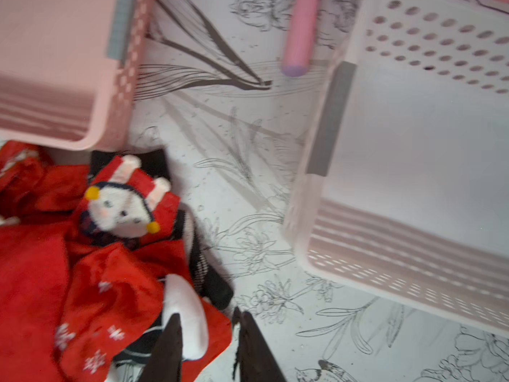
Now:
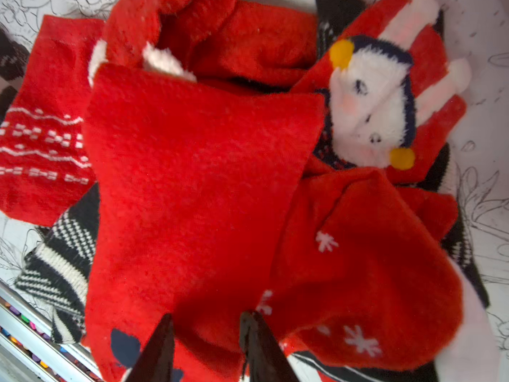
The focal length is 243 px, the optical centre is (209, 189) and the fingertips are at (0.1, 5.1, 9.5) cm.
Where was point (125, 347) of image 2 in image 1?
out of view
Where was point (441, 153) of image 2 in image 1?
[178, 218]
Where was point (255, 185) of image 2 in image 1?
[41, 273]
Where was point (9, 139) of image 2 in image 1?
out of view
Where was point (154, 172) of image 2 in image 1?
out of view
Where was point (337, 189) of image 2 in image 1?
[99, 259]
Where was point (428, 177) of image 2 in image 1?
[174, 232]
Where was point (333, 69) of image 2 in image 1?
[89, 201]
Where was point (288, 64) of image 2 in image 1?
[77, 195]
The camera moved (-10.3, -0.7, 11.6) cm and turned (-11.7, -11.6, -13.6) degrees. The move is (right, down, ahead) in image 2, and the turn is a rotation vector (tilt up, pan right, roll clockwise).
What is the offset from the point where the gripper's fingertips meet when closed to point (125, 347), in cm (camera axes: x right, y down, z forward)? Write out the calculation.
In image 1: out of view, so can't triangulate
Depth ≈ 11.5 cm
Right of the camera ≈ -4.0 cm
Down from the camera ≈ 7.0 cm
From the fingertips = (right, down, depth) − fingertips = (-4.0, 7.0, 11.5) − (0.1, 5.1, 9.5) = (-4.1, 1.9, 2.0) cm
Between the fingers? no
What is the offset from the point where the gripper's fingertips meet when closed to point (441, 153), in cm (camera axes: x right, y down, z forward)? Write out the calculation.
In image 1: (178, 218)
Lens distortion: small
Corrected for the turn = (178, 218) rotated by (11.7, 11.6, 13.6) degrees = (227, 166)
Parallax in x = 227 − 441 = -214 px
Pixels from centre = 227 − 209 = 18 px
Depth = (focal length × move right − pixels from centre × move ahead) / parallax = (243 × (-10.3) − 18 × 11.6) / (-214) = (-2502.9 − 208.8) / (-214) = -2711.7 / (-214) = 12.7 cm
Right of the camera ≈ 12.2 cm
Down from the camera ≈ -1.7 cm
From the fingertips = (right, down, depth) − fingertips = (12.2, -1.7, 12.7) − (0.1, 5.1, 9.5) = (12.1, -6.8, 3.2) cm
Between the fingers? no
